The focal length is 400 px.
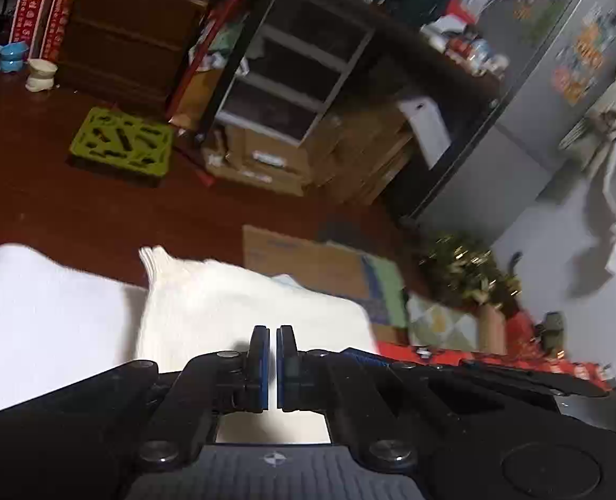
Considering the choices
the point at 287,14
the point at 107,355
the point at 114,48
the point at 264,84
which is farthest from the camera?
the point at 264,84

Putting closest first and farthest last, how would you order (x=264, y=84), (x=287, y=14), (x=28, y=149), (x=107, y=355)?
(x=107, y=355), (x=28, y=149), (x=287, y=14), (x=264, y=84)

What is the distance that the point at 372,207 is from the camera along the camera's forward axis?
1688mm

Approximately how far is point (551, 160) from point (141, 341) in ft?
5.936

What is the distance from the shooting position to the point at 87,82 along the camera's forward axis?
1201mm

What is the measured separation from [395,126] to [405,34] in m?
0.362

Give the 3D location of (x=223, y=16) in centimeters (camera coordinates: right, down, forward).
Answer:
(-25.8, -75.4, 109.5)

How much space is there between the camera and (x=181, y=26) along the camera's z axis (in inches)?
44.33

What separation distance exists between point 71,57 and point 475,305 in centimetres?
185.5

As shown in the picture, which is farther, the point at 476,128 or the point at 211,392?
the point at 476,128

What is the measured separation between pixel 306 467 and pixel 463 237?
1.720 m

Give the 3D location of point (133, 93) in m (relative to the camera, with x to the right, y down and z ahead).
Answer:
(-0.624, -0.570, 1.252)

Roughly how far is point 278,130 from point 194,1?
70.9cm

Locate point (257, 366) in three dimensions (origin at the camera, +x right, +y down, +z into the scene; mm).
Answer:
(-13, 32, 105)

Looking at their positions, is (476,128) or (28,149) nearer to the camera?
(28,149)

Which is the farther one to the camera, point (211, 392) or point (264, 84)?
point (264, 84)

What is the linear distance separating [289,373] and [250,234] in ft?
3.491

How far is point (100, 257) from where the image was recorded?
2.737ft

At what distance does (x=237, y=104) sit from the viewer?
62.02 inches

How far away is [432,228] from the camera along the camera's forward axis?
1673 millimetres

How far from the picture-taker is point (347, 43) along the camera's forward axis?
4.772ft

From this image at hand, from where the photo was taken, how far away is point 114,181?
3.354ft

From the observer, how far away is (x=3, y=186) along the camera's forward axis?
79.9cm
